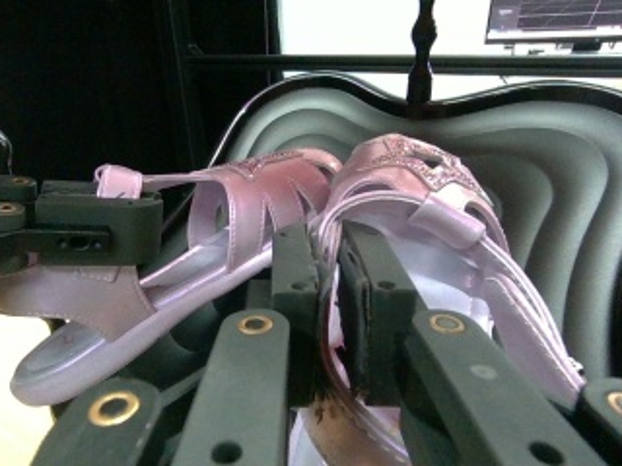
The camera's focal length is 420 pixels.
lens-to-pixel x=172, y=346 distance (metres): 0.227
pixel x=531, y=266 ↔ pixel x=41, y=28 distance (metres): 1.193
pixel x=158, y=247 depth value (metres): 0.155
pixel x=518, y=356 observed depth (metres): 0.110
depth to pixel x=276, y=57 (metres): 1.245
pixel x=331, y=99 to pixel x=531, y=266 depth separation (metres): 0.114
